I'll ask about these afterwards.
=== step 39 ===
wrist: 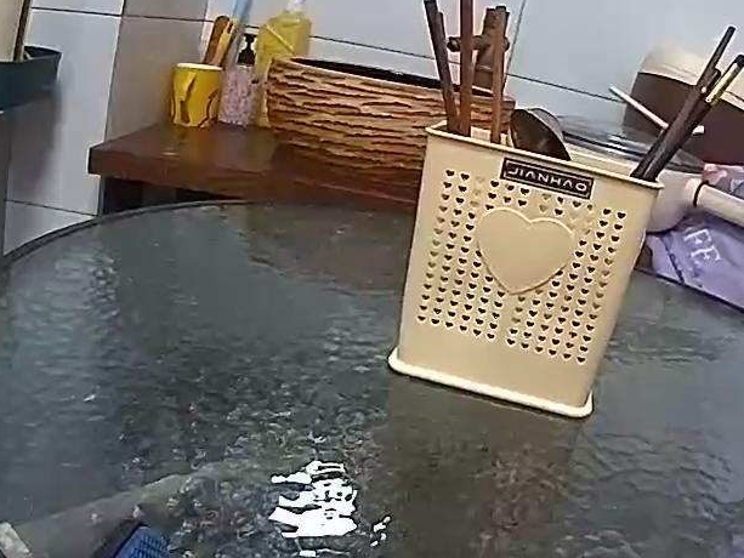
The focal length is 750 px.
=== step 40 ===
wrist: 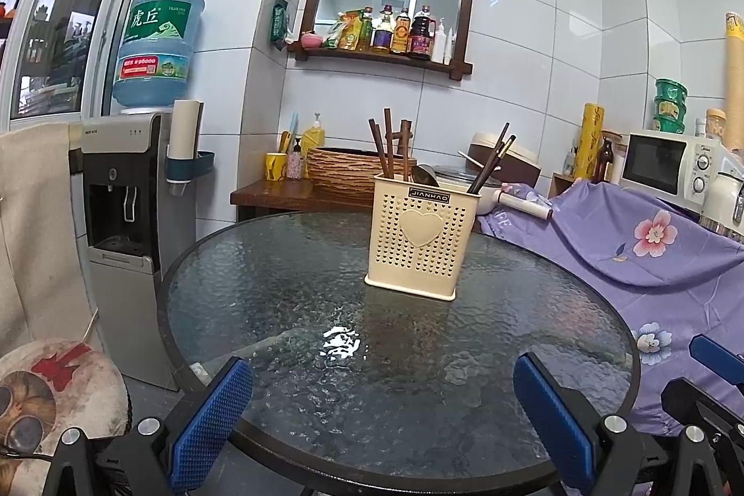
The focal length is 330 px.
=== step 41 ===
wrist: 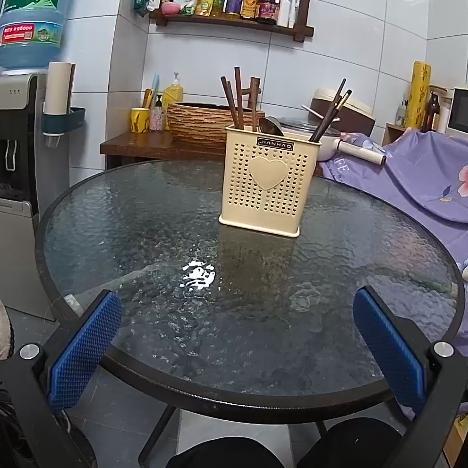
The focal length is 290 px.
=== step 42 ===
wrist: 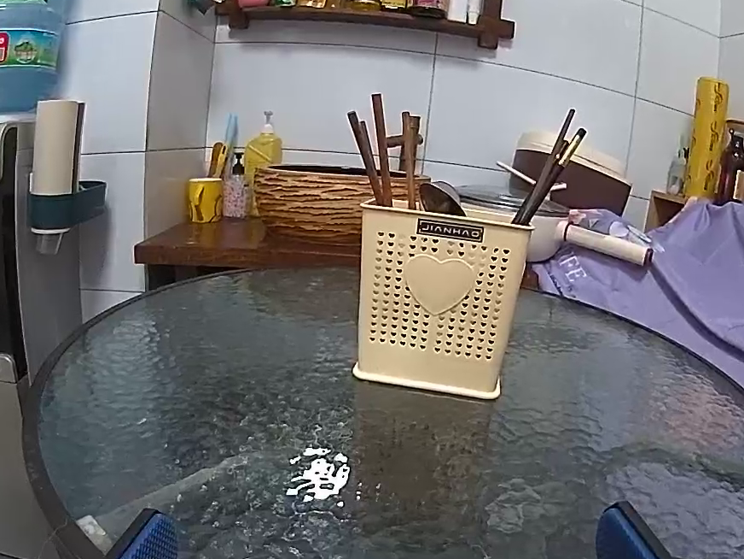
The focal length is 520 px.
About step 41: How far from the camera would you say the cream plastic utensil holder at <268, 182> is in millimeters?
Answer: 435 mm
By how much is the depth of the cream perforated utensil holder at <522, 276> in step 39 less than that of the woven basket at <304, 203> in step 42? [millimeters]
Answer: 517 mm
